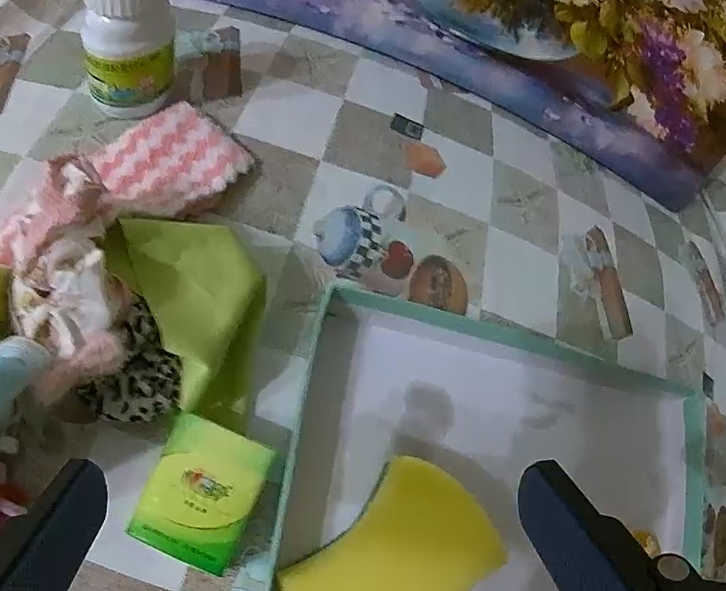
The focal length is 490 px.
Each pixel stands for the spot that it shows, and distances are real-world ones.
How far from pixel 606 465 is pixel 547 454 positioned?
5.4 cm

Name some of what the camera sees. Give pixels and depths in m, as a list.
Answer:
- yellow sponge [391,573]: 0.188 m
- tray [511,339]: 0.270 m

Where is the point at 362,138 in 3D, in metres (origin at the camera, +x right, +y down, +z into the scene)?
(0.001, -0.111, 0.333)

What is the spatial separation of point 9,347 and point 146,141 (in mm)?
162

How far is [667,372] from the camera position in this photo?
34.1 centimetres

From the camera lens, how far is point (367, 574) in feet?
0.61

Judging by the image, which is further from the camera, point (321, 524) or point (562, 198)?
point (562, 198)

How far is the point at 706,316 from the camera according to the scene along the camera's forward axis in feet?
1.28

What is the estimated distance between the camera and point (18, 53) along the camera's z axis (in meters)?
0.28

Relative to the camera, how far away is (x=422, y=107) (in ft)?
1.21

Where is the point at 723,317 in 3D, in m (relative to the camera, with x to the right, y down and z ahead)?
(0.378, 0.016, 0.406)

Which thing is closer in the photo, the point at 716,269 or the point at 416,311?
the point at 416,311

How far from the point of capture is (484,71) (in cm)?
38.7

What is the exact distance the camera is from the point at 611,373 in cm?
29.2

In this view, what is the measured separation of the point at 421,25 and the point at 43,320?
1.176ft

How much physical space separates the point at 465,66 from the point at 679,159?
237 mm

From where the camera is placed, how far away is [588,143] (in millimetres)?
416

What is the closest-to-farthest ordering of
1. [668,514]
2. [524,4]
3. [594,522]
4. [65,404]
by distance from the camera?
[594,522] → [65,404] → [668,514] → [524,4]
